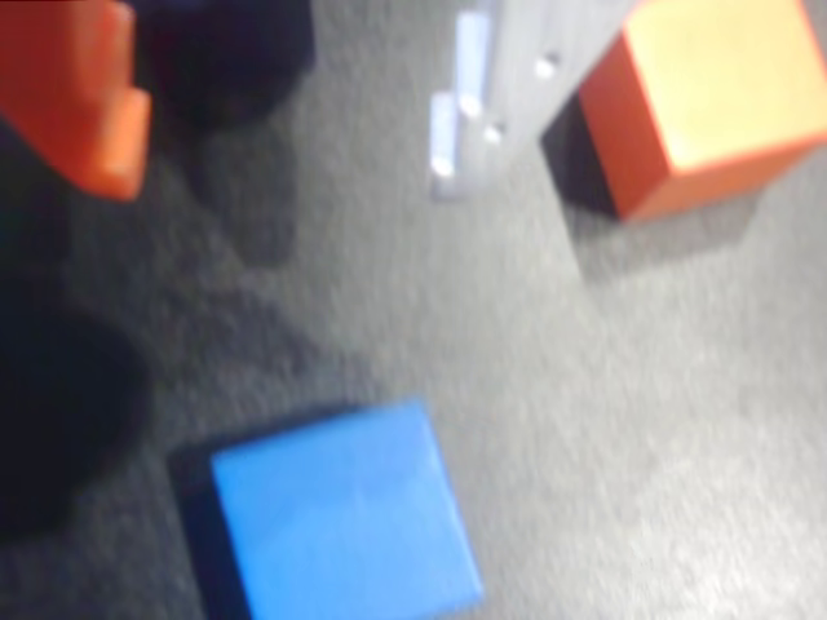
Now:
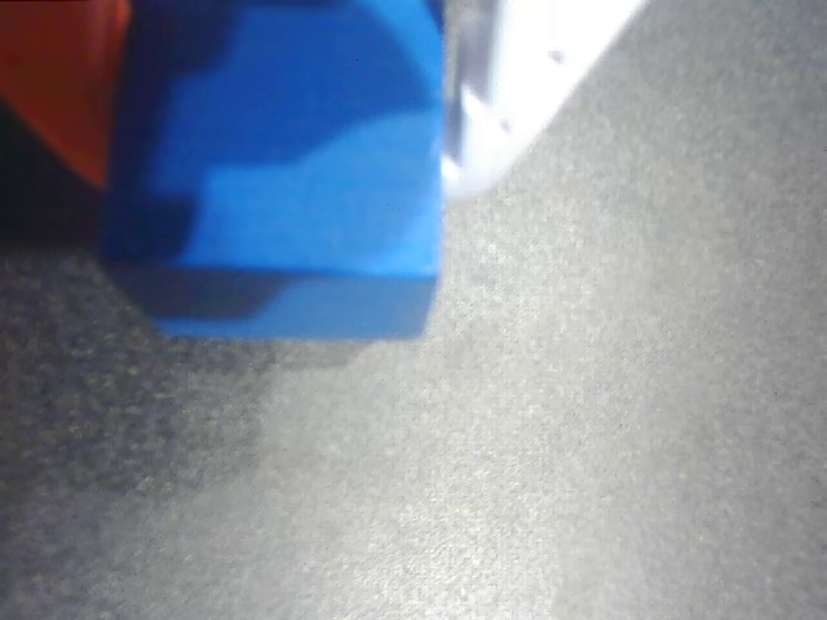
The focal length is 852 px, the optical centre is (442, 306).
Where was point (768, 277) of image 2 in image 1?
out of view
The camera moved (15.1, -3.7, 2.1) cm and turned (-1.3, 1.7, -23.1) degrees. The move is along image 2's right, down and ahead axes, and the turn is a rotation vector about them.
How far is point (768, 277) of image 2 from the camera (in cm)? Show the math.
Same point in image 1: out of view, so can't triangulate
Depth by eye ≈ 18.0 cm
